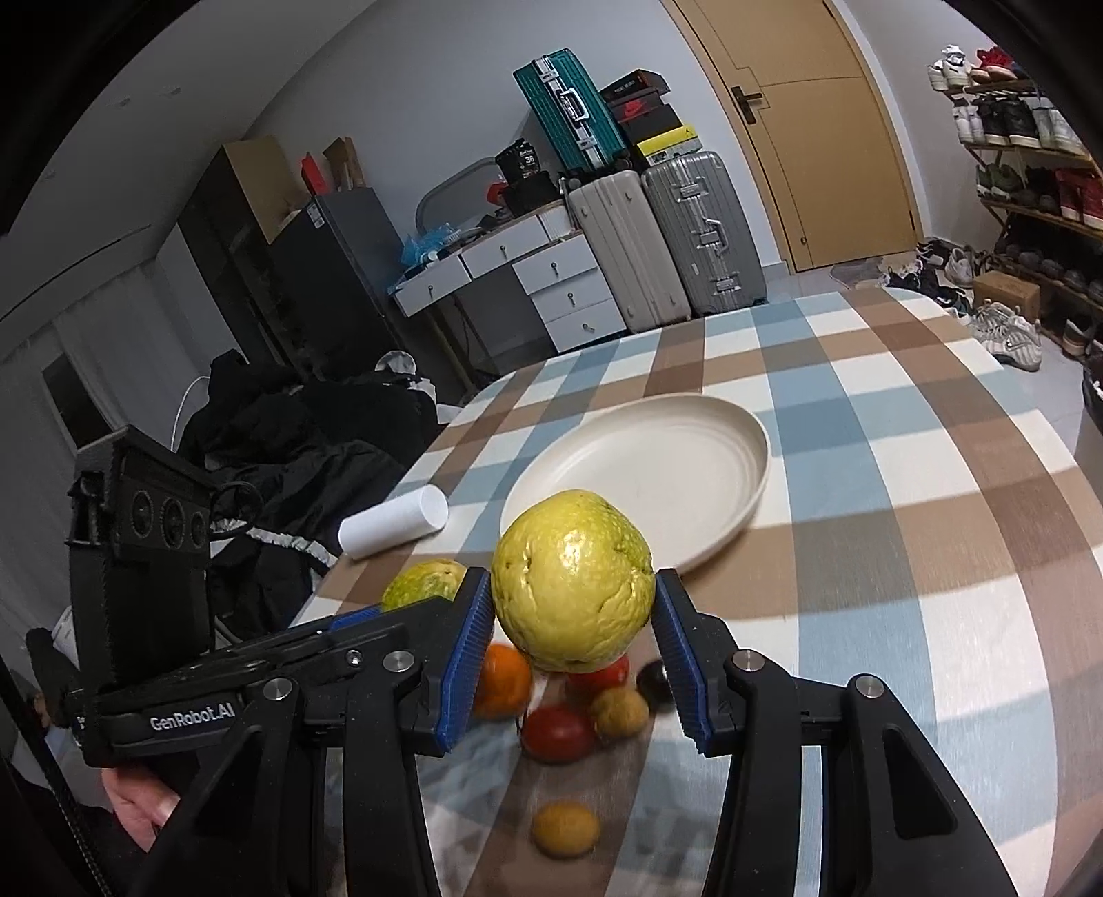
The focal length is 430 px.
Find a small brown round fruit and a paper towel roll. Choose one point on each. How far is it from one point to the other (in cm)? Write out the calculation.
Small brown round fruit: pixel (564, 826), depth ≈ 12.5 cm
Paper towel roll: pixel (404, 518), depth ≈ 38.0 cm
Offset in the image plane ≈ 18.5 cm
Depth offset = 38.0 - 12.5 = 25.5 cm
Straight-line distance = √(offset in the image plane² + depth offset²) = √(18.5² + 25.5²) = 31.5 cm
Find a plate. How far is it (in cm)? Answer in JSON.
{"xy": [683, 462], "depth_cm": 31.2}
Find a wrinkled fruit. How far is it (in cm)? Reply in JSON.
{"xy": [557, 733], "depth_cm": 16.5}
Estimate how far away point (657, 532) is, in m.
0.269
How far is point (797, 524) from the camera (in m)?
0.224
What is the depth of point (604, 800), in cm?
14.9
